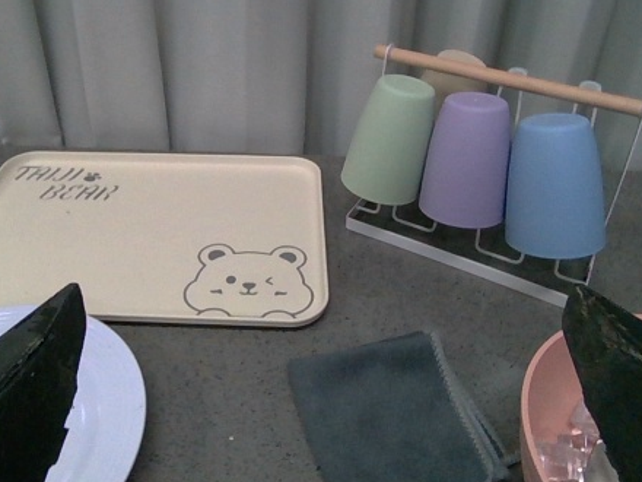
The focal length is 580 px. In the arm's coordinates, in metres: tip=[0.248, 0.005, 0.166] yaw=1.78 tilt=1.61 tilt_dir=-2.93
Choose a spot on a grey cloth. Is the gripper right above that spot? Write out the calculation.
Grey cloth: pixel (390, 418)
Going straight down, the gripper lands: below the picture
Error right in the picture ≈ 0.072 m
Error up in the picture ≈ 0.192 m
Picture right, in the arm's axes = (cos(yaw), sin(yaw)) = (cos(1.78), sin(1.78)) = (-0.208, 0.978)
Picture up, in the arm's axes = (-sin(yaw), cos(yaw)) = (-0.978, -0.208)
Move = error right × picture right + error up × picture up = 0.072 × (-0.208, 0.978) + 0.192 × (-0.978, -0.208) = (-0.203, 0.030) m
New position = tip + move = (0.248, 0.005) + (-0.203, 0.030) = (0.045, 0.035) m
Distance to move = √((-0.203)² + 0.030²) = 0.205 m
Lined up (within 0.02 m)? 0.205 ≥ 0.02, so no
